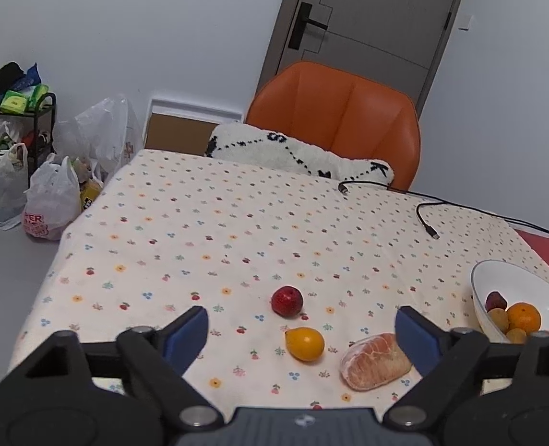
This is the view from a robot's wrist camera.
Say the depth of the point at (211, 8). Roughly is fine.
About 143 cm.
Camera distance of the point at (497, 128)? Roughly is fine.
About 125 cm.
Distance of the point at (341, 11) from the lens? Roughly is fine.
About 149 cm.
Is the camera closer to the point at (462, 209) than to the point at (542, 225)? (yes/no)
Yes.
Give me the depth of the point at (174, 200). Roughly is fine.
About 40 cm.
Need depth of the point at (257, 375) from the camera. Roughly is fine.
About 23 cm.
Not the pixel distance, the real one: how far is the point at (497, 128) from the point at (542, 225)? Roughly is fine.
About 48 cm.
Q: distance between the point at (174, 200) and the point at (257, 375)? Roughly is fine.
About 24 cm.
